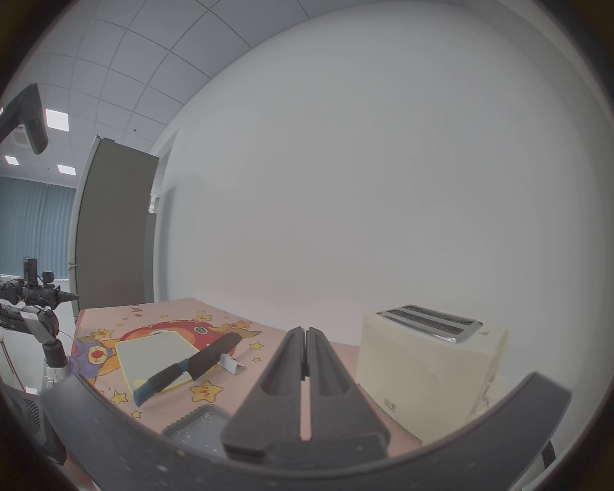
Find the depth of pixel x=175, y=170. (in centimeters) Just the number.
110.1
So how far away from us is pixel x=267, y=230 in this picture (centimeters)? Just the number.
58.4
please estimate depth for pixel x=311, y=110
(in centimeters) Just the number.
53.8
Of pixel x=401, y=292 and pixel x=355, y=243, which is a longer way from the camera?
pixel x=355, y=243
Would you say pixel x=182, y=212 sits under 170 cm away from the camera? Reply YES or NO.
YES
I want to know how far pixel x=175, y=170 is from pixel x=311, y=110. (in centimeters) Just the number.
125.9
